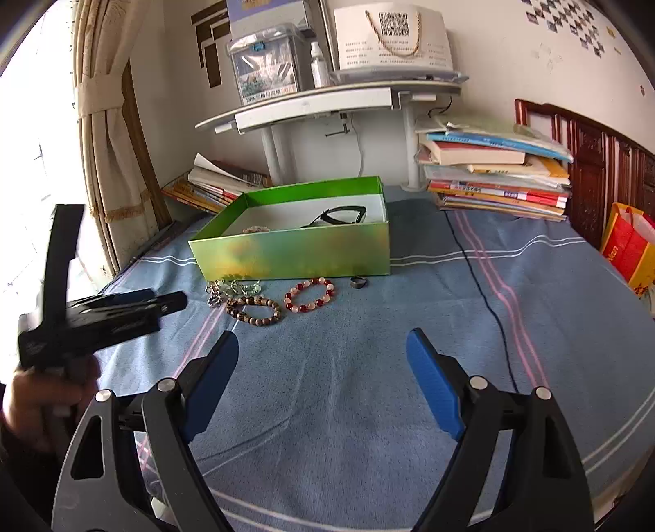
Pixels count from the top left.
Operator: Depth estimate for the surface at (421,427), please.
(1) 0.15 m (2) 0.30 m
Robot: (1) 0.15 m
Operator: Which is farther from the spot the photo was taken from, the surface at (352,424) or the surface at (422,243)?
(1) the surface at (352,424) (2) the surface at (422,243)
Robot: (2) the surface at (422,243)
Operator: Give me the range from the camera to the surface at (386,263).
(1) 0.58 m (2) 0.30 m
Robot: (2) 0.30 m
Operator: Is the surface at (199,252) nearer than 0.51 m to the camera or not?
(1) No (2) Yes
Robot: (2) Yes
